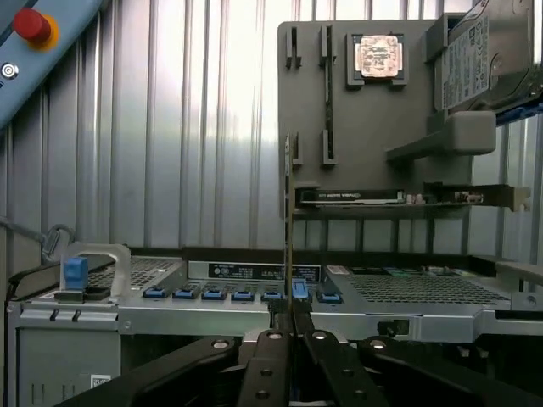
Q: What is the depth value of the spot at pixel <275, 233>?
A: 36.9 cm
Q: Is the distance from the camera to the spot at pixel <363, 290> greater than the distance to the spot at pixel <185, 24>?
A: No
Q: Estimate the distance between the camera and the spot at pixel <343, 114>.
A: 36.1 cm
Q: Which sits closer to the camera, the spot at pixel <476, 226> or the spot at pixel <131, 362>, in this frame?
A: The spot at pixel <131, 362>
